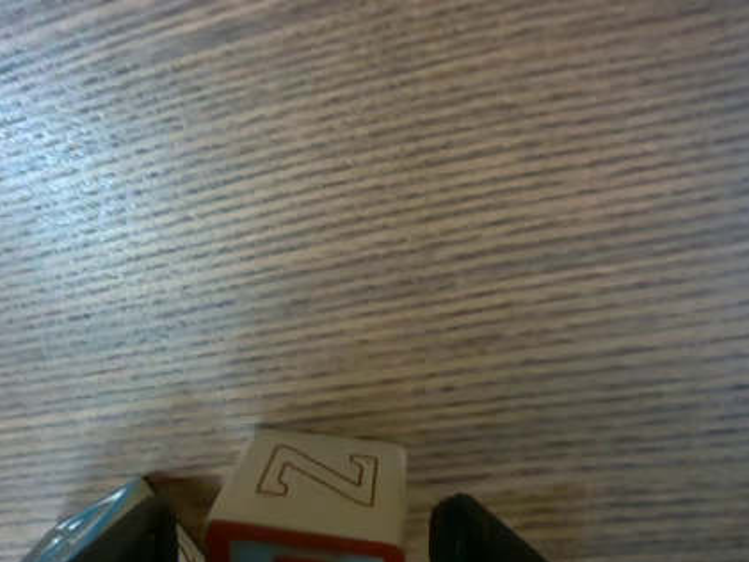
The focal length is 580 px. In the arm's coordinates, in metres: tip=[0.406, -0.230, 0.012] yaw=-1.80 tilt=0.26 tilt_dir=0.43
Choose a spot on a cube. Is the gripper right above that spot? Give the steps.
Cube: pixel (305, 536)
Where the gripper would land: (308, 526)
Gap right in the picture: about 0.001 m
Gap up in the picture: about 0.005 m
Picture right, in the arm's axes = (cos(yaw), sin(yaw)) = (cos(-1.80), sin(-1.80)) = (-0.227, -0.974)
Picture up, in the arm's axes = (-sin(yaw), cos(yaw)) = (0.974, -0.227)
Move = gap right * picture right + gap up * picture up = 0.001 * (-0.227, -0.974) + 0.005 * (0.974, -0.227) = (0.005, -0.002) m
Target = tip + move = (0.406, -0.230) + (0.005, -0.002) = (0.411, -0.232) m
Distance to move = sqrt(0.005^2 + (-0.002)^2) = 0.005 m
Lined up (within 0.02 m)? 0.005 < 0.02, so yes
